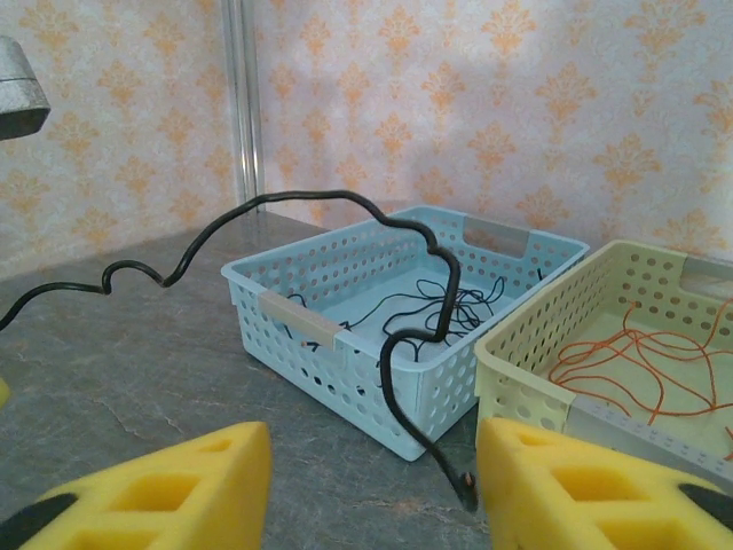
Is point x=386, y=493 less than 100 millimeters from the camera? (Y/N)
N.
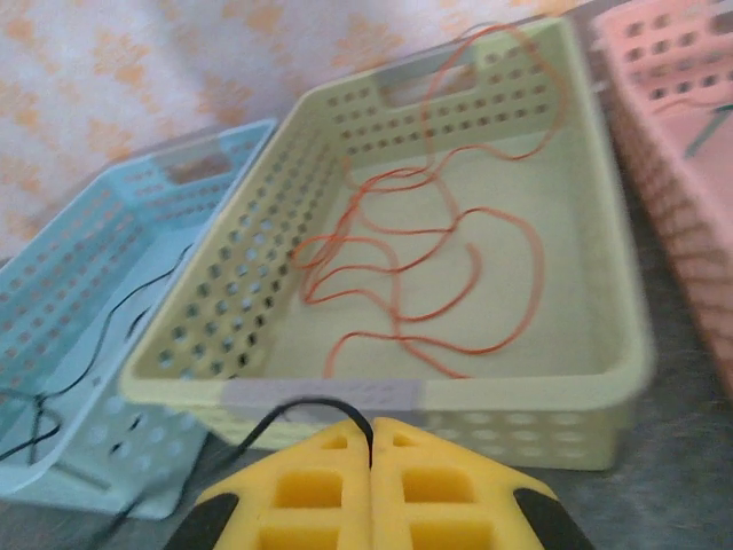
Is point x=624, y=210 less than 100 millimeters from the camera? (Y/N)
N.
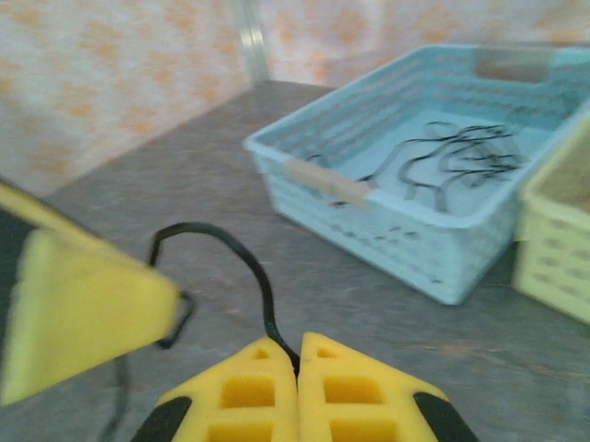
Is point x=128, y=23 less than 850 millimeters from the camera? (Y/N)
Y.
